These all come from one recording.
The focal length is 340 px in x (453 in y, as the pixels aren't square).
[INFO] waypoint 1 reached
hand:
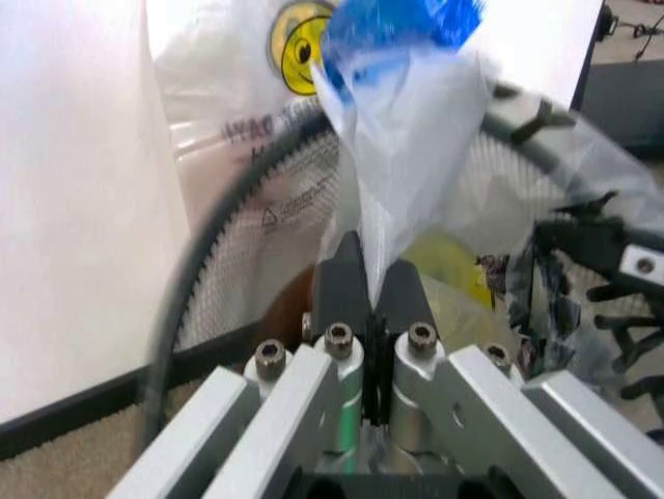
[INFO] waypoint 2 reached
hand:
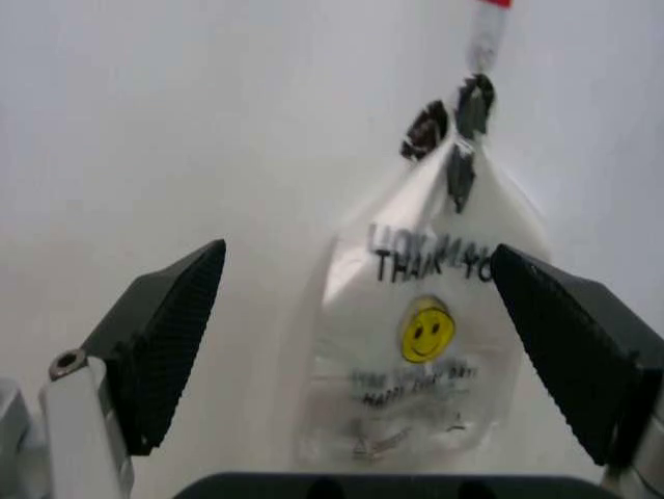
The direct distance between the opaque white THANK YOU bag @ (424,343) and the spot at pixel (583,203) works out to 0.290 m.
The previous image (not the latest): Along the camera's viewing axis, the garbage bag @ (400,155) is 0.127 m out.
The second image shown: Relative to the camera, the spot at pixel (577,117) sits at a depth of 0.463 m.
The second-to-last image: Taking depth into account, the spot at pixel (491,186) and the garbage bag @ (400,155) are 0.073 m apart.
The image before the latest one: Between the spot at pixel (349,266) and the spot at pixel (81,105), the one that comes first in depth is the spot at pixel (349,266).
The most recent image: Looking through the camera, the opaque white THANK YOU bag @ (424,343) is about 0.490 m away.
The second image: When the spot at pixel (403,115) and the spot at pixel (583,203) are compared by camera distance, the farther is the spot at pixel (583,203).
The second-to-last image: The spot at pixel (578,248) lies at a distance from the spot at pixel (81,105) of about 0.428 m.
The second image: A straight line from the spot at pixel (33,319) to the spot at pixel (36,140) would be 0.162 m long.
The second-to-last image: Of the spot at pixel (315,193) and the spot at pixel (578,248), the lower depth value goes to the spot at pixel (578,248).
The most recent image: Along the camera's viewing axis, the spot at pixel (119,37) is 0.342 m out.
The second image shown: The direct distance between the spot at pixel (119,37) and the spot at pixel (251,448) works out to 0.433 m.
